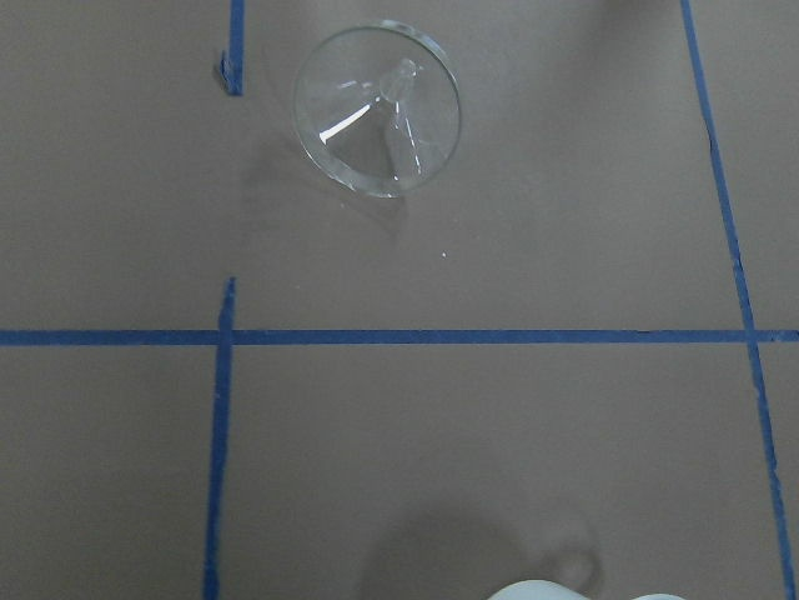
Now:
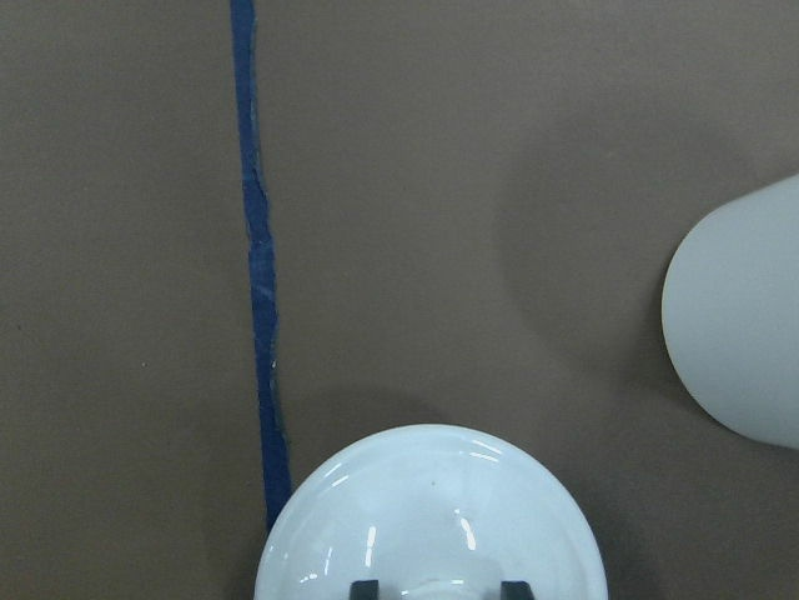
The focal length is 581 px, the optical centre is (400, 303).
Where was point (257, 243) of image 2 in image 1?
out of view
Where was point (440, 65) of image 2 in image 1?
[345, 491]
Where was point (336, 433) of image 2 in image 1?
out of view
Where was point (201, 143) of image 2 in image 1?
[185, 546]
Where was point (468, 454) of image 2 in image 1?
out of view
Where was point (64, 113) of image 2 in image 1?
[95, 525]
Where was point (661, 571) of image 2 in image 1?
out of view
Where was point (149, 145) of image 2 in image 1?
[150, 548]
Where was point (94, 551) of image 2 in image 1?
out of view
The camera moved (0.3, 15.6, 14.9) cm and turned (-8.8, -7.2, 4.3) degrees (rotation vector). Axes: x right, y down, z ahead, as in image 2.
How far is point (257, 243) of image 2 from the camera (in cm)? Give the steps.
Same point in image 1: out of view, so can't triangulate
Depth by eye ≈ 21.8 cm
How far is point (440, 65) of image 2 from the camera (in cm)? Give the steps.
Same point in image 1: (345, 491)
Lens distortion: small
Corrected for the turn = (345, 491) rotated by (8.8, 7.2, -4.3) degrees = (429, 397)
Disparity in y = 397 − 65 = 332 px
Pixels from centre = 397 − 303 = 94 px
Depth = (focal length × move down − pixels from centre × move ahead) ÷ disparity = (581 × 15.6 − 94 × 14.9) ÷ 332 = (9063.6 − 1400.6) ÷ 332 = 7663 ÷ 332 = 23.1 cm
